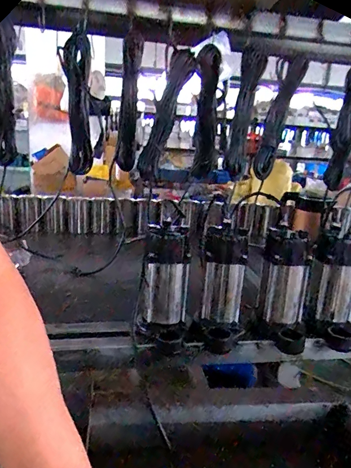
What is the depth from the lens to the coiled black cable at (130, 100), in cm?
98.8
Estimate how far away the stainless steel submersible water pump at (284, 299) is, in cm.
82.8
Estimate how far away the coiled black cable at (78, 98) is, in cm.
99.9
